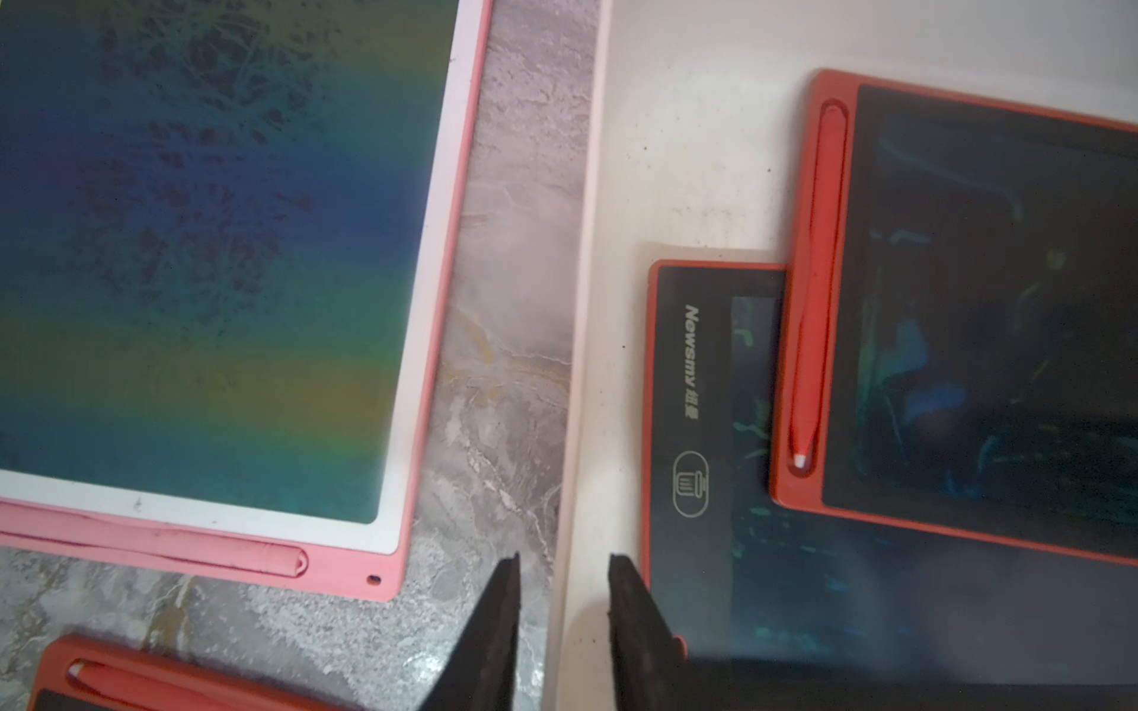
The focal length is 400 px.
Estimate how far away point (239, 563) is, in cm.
13.9
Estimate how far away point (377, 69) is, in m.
0.15
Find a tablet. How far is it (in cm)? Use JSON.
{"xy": [974, 364], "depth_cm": 13.4}
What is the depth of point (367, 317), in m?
0.14
